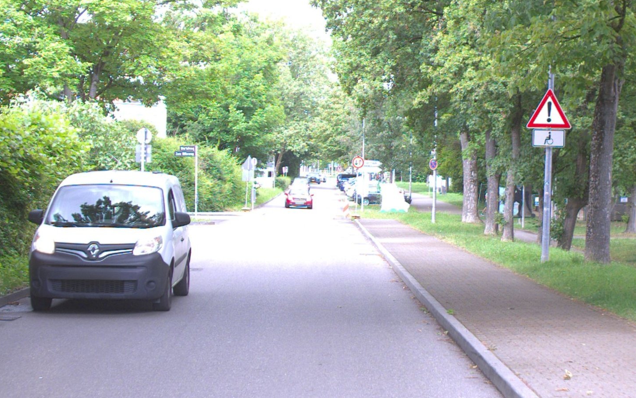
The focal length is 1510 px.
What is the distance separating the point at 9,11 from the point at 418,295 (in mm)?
33053

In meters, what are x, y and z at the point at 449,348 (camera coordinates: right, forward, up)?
(1.31, 15.05, -1.48)

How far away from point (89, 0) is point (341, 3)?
1266cm

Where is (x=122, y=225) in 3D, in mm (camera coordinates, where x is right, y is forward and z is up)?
(-2566, 19892, -348)

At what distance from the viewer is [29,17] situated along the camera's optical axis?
52.5 meters

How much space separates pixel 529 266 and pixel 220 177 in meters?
50.2

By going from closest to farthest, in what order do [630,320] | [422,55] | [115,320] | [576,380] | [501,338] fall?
[576,380]
[501,338]
[630,320]
[115,320]
[422,55]

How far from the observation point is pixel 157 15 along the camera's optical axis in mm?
55340

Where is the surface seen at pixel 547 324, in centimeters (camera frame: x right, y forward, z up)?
(253, 1659, -137)

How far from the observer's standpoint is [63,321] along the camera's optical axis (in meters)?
18.1

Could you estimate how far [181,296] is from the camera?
19576mm

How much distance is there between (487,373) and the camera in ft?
42.2

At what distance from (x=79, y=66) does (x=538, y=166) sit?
70.5ft

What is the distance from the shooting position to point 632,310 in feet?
56.9

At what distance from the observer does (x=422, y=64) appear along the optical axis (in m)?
42.7

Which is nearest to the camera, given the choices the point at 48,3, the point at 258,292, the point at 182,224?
the point at 182,224

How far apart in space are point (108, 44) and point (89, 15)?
2031mm

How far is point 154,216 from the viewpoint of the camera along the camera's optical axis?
21.3 m

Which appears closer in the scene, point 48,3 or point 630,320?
point 630,320

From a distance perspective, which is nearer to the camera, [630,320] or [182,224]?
[630,320]

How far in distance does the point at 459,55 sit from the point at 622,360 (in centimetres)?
2470

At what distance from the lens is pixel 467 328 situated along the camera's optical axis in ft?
52.3

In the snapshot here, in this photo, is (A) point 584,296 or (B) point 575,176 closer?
(A) point 584,296
